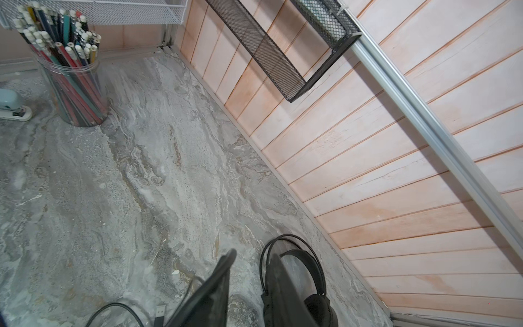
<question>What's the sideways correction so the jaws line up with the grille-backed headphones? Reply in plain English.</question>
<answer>0.164 meters right or so.</answer>
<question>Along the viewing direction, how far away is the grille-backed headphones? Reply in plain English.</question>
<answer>It's about 0.407 meters away.</answer>
